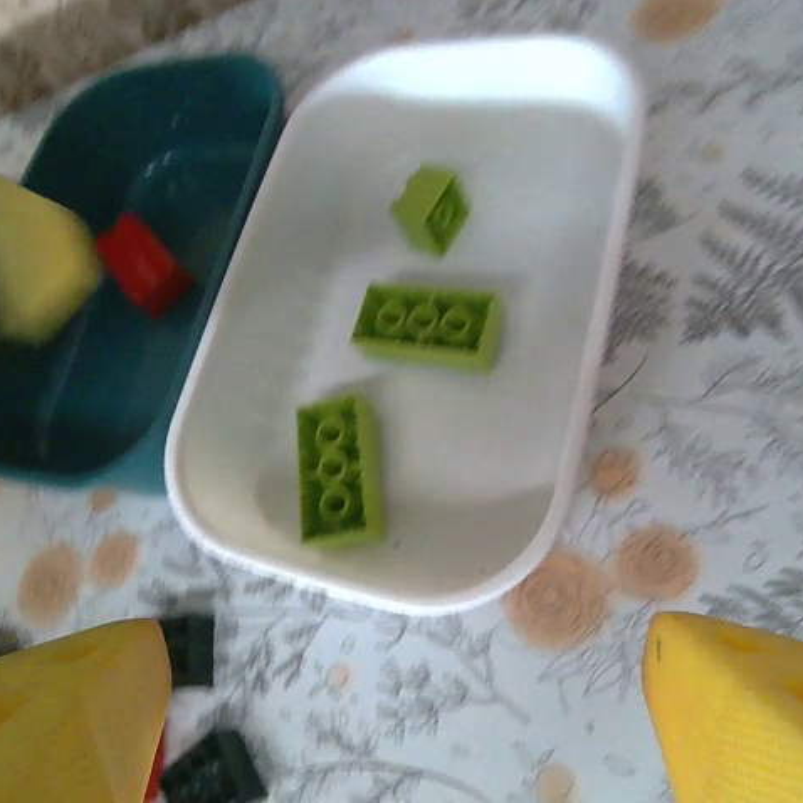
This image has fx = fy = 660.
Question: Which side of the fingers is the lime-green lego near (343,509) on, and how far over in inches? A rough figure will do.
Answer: 1 inch to the left

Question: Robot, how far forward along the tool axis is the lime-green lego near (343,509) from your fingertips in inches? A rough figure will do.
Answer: 6 inches

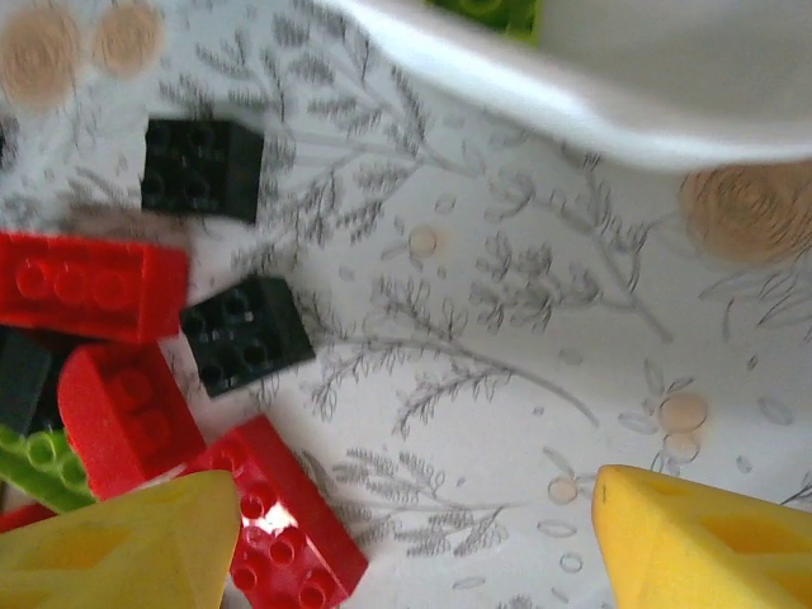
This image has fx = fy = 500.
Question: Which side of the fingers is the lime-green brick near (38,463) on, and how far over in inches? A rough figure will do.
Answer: 5 inches to the left

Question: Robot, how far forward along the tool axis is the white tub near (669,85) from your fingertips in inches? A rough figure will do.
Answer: 3 inches

